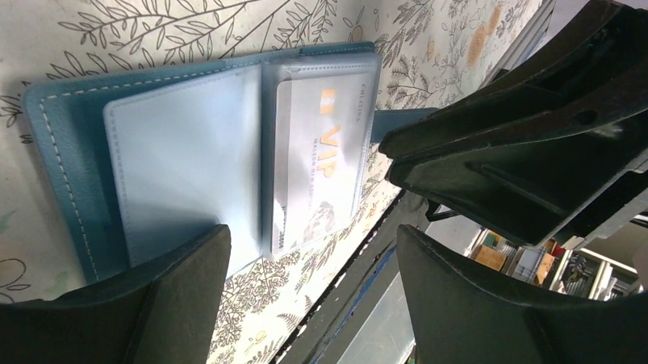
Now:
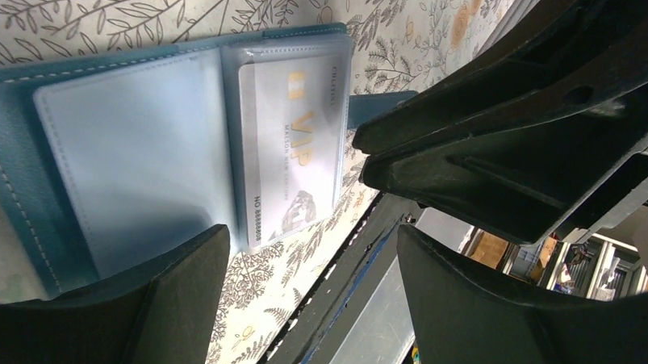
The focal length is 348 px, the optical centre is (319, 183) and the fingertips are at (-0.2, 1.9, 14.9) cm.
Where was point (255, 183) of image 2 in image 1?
[283, 193]
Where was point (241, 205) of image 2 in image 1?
[267, 213]
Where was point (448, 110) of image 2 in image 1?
[468, 124]
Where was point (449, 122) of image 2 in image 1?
[469, 132]
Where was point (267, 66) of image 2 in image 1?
[303, 83]
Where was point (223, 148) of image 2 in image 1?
[255, 159]
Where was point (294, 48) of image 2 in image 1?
[328, 65]
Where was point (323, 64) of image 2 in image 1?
[353, 82]
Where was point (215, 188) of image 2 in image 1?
[243, 196]
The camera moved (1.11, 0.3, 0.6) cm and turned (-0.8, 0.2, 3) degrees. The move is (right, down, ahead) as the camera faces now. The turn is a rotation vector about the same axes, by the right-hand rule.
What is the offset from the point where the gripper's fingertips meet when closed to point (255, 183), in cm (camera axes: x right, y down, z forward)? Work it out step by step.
Match in image 1: (283, 193)
Lens distortion: small
Corrected for the turn = (283, 193) rotated by (0.8, -0.2, -3) degrees = (282, 190)
Parallax in x = 282 − 255 = 27 px
Pixels from centre = 282 − 319 = -37 px
Depth = (focal length × move right − pixels from centre × move ahead) / parallax = (348 × 1.11 − (-37) × 0.6) / 27 = (386.28 − (-22.2)) / 27 = 408.48 / 27 = 15.1 cm
Right of the camera = (x − centre x) × depth / focal length = (255 − 319) × 15.1 / 348 = -2.8 cm
Down from the camera = (y − centre y) × depth / focal length = (183 − 183) × 15.1 / 348 = 0.0 cm
Offset = (right, down, depth) − fingertips = (-2.8, 0.0, 15.1) − (-0.2, 1.9, 14.9) = (-2.6, -1.9, 0.2) cm
Between the fingers? no
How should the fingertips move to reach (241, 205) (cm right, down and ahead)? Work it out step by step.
Match in image 1: (267, 213)
Lens distortion: small
Corrected for the turn = (267, 213) rotated by (0.8, -0.2, -3) degrees = (267, 211)
Parallax in x = 267 − 241 = 26 px
Pixels from centre = 267 − 319 = -52 px
Depth = (focal length × move right − pixels from centre × move ahead) / parallax = (348 × 1.11 − (-52) × 0.6) / 26 = (386.28 − (-31.2)) / 26 = 417.48 / 26 = 16.1 cm
Right of the camera = (x − centre x) × depth / focal length = (241 − 319) × 16.1 / 348 = -3.6 cm
Down from the camera = (y − centre y) × depth / focal length = (205 − 183) × 16.1 / 348 = 1.0 cm
Offset = (right, down, depth) − fingertips = (-3.6, 1.0, 16.1) − (-0.2, 1.9, 14.9) = (-3.4, -0.9, 1.2) cm
Between the fingers? maybe
